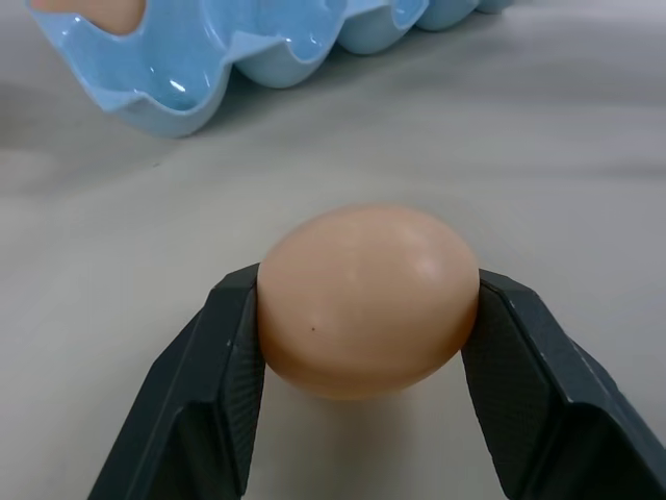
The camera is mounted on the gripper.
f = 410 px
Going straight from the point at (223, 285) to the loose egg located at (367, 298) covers 3 centimeters.
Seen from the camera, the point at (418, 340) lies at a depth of 7 centimeters.
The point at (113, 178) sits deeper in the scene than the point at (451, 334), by 8 centimeters.
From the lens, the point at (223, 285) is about 8 centimeters away.
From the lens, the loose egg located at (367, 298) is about 7 centimeters away.
